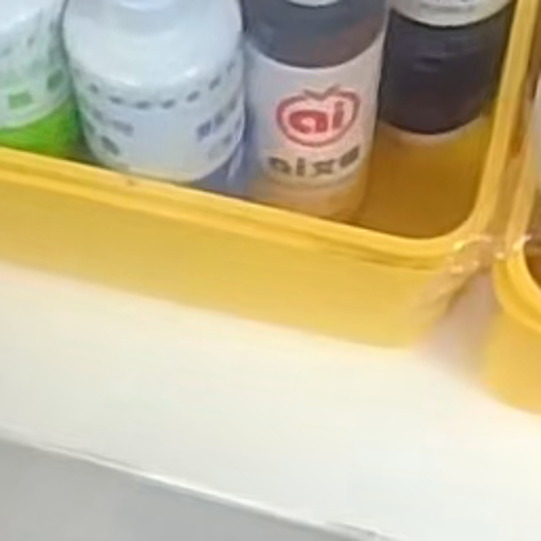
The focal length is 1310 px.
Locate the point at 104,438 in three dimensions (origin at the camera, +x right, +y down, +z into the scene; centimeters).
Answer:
(-6.7, 6.8, 52.4)

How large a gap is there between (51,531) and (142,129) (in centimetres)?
26.3

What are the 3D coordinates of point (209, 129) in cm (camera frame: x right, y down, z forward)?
(-1.8, -4.2, 39.0)

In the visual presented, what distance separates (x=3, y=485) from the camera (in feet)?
1.913

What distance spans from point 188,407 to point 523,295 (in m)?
0.176

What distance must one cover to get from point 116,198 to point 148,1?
68 mm

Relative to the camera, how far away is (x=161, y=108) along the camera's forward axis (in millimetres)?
372

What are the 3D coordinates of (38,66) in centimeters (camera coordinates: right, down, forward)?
(-6.7, -5.9, 38.4)

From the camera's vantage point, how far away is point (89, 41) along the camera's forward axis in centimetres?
37.0

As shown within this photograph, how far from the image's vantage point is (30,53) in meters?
0.378

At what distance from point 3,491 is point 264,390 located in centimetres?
14.6

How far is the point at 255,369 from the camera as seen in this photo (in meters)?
0.511

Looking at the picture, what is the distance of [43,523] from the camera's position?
584 mm

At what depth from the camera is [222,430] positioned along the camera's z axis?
52.3 centimetres

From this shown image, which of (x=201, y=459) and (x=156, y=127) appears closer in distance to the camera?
(x=156, y=127)

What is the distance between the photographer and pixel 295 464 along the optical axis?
52.4 cm

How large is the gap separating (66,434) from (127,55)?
203 mm

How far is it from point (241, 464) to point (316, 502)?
3.4cm

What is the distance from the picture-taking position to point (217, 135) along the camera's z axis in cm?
39.7

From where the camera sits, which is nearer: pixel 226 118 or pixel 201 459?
pixel 226 118
